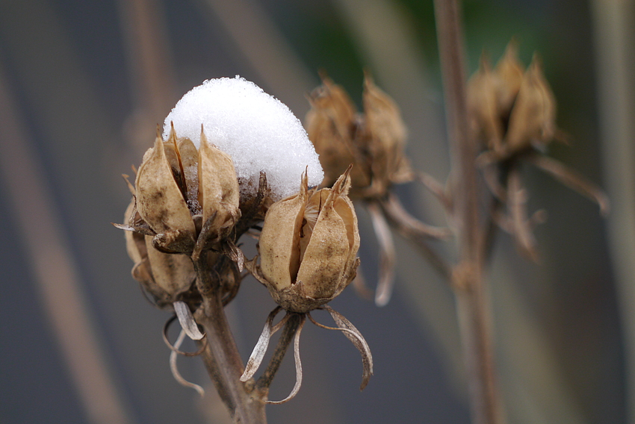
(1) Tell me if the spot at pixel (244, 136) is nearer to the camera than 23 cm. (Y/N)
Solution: Y
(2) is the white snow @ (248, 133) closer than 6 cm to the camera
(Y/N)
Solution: N
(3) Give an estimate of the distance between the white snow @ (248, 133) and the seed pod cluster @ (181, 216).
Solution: roughly 2.2 cm
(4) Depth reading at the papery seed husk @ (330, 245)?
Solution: roughly 11.9 cm
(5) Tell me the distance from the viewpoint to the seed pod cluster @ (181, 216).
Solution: roughly 11.7 cm
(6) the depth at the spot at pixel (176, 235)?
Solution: roughly 11.7 cm
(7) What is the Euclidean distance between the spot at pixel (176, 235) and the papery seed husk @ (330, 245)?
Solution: roughly 2.5 cm
